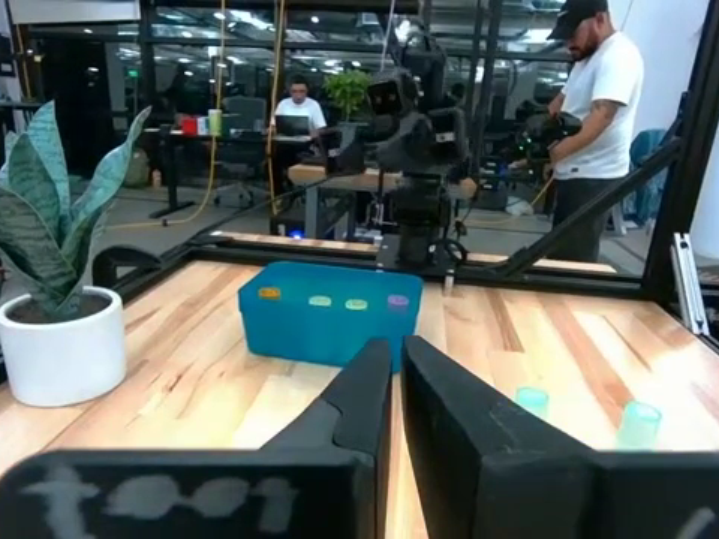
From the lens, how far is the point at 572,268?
2.636 feet

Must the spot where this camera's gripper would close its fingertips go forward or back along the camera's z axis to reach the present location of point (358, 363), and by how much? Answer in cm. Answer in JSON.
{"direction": "back", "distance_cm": 1.9}

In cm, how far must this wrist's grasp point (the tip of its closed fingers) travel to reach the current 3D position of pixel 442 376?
2.7

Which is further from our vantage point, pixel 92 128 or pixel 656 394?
pixel 92 128

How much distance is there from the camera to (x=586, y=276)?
76.2cm

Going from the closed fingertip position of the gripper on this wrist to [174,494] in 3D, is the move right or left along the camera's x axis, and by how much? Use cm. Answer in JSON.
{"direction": "left", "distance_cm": 2.3}

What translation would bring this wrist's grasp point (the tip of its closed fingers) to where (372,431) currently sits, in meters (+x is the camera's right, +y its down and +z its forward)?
(-0.008, 0.001, -0.045)

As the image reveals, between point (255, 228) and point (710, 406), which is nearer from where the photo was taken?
point (710, 406)

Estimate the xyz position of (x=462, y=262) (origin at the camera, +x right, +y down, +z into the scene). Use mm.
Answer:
(162, -11, 770)

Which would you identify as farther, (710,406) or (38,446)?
(710,406)

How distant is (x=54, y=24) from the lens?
13.421 feet

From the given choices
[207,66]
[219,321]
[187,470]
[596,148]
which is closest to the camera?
[187,470]

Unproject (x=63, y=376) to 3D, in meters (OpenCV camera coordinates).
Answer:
(-0.245, 0.089, 0.396)

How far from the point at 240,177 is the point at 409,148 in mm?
3599

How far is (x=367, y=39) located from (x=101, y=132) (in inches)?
99.17

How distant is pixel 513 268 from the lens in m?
0.748

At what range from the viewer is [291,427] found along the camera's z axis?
65 millimetres

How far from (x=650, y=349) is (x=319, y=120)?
3.189m

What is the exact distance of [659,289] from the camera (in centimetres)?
71.9

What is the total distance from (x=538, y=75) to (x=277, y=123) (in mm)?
1950

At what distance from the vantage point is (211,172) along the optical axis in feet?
12.966

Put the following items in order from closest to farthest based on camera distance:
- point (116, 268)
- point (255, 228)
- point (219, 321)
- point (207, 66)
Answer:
point (219, 321)
point (116, 268)
point (255, 228)
point (207, 66)

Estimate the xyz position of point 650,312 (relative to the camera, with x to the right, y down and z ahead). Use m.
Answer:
(0.419, 0.061, 0.695)

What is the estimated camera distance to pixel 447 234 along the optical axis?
77.6 centimetres

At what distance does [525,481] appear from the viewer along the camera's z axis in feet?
0.159

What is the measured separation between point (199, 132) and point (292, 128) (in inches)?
29.69

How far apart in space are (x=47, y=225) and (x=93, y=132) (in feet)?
15.337
